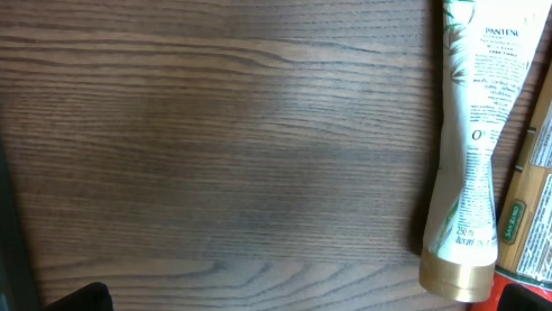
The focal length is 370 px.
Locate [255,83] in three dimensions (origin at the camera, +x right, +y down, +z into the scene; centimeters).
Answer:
(-1.4, -4.9, 25.5)

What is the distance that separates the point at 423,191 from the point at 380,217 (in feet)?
0.122

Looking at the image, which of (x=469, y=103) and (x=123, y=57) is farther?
(x=123, y=57)

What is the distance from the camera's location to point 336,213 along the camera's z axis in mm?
271

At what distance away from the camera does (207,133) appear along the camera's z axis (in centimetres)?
26.2

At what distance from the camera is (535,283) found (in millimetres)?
242

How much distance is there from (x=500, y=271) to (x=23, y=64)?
365mm

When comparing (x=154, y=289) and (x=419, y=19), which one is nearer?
(x=419, y=19)

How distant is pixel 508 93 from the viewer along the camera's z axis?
0.701ft

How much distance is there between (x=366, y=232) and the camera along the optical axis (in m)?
0.274

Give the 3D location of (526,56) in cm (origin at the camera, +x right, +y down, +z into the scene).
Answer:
(15.6, -6.2, 21.9)

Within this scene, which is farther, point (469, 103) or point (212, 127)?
point (212, 127)

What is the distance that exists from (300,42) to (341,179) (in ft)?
0.329

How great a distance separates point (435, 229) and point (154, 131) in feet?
0.672

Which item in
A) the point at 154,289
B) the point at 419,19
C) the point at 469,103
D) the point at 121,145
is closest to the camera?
the point at 469,103

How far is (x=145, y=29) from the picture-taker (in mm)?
251

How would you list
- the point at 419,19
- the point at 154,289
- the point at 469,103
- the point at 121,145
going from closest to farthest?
the point at 469,103, the point at 419,19, the point at 121,145, the point at 154,289

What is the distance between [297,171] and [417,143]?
3.54 inches

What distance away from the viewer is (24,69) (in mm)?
257

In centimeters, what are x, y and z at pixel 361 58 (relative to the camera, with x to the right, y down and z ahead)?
(5.9, -6.6, 25.1)

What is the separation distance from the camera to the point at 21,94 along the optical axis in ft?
0.853

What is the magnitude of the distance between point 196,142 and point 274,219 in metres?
0.080

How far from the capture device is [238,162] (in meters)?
0.266
